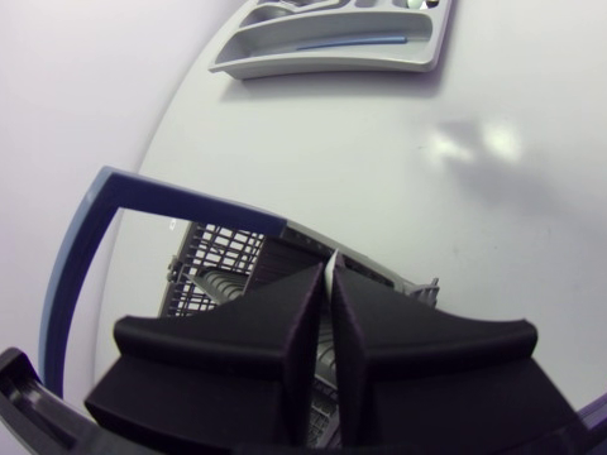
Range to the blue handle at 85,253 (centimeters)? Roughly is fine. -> 7 centimeters
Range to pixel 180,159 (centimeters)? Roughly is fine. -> 47 centimeters
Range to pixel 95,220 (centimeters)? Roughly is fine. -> 7 centimeters
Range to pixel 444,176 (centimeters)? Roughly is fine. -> 22 centimeters
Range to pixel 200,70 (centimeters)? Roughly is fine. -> 56 centimeters
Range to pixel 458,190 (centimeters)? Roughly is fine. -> 21 centimeters
